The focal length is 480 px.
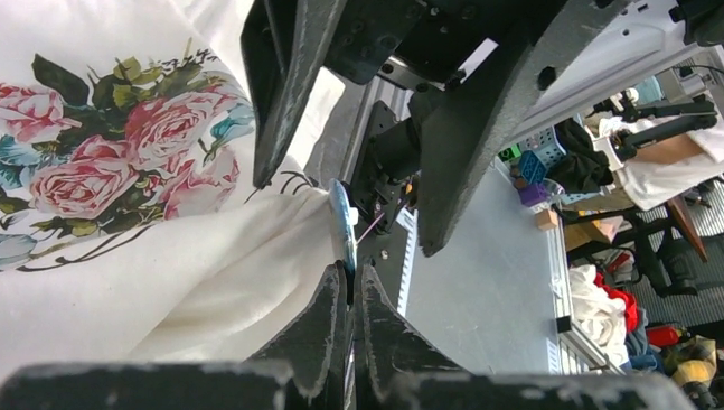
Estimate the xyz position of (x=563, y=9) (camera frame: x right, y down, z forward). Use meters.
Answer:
(0.070, -0.068, 0.169)

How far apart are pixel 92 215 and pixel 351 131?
0.336 m

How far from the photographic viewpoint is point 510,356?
2.206 feet

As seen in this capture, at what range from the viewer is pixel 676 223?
316.7 centimetres

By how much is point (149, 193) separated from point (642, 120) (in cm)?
137.0

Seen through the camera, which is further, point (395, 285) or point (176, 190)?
point (395, 285)

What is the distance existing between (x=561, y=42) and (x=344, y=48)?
0.286 ft

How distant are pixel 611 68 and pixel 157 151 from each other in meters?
0.674

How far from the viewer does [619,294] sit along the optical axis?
1253mm

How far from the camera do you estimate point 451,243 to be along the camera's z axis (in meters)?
0.669

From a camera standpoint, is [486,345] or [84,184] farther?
[486,345]

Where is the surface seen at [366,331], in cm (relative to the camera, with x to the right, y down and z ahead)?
(0.1, 2.4, 9.1)

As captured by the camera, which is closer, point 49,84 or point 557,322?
point 49,84

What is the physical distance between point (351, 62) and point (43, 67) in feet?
0.823

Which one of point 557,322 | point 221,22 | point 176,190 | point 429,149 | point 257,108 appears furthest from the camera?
point 557,322

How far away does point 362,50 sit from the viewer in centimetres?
21.0

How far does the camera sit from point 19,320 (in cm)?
26.5

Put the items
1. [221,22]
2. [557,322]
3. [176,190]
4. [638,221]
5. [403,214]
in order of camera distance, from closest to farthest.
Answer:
[176,190], [221,22], [403,214], [557,322], [638,221]

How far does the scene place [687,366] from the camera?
1280 millimetres

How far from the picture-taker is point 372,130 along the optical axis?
23.97 inches

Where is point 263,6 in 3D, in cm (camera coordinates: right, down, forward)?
(-3.9, -7.9, 19.2)

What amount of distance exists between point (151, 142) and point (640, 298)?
4.290 metres

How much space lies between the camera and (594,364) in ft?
2.821
